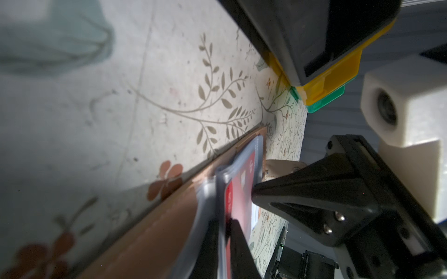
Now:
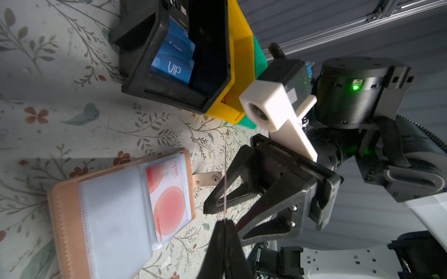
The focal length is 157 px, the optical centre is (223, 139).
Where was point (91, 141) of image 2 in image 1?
[89, 143]
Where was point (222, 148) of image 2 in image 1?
[279, 138]
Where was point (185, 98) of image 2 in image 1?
[307, 46]
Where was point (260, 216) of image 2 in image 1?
moved
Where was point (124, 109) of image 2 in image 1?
[183, 46]
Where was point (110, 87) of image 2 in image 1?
out of view
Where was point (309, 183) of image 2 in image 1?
moved
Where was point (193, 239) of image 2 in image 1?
hidden
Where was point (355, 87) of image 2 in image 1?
out of view
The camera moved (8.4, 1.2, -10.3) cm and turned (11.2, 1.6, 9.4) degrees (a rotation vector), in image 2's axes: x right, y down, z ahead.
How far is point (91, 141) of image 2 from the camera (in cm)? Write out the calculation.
Same point in image 1: (89, 143)
Lens distortion: small
With the camera's turn undone = (89, 143) rotated by (-11.2, -1.6, -9.4) degrees = (81, 199)
Disparity in y = 199 - 141 = 58 px
Pixels from centre = 199 - 139 = 60 px
Depth = (focal length * move down - pixels from centre * move ahead) / disparity = (157 * 1.2 - 60 * (-10.3)) / 58 = (188.4 - (-618)) / 58 = 806.4 / 58 = 13.9 cm
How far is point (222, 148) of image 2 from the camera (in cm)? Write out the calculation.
Same point in image 1: (279, 138)
Lens distortion: small
With the camera's turn undone = (279, 138) rotated by (-11.2, -1.6, -9.4) degrees = (276, 160)
Disparity in x = 276 - 222 = 54 px
Pixels from centre = 276 - 223 = 53 px
Depth = (focal length * move right - pixels from centre * move ahead) / disparity = (157 * 8.4 - 53 * (-10.3)) / 54 = (1318.8 - (-545.9)) / 54 = 1864.7 / 54 = 34.5 cm
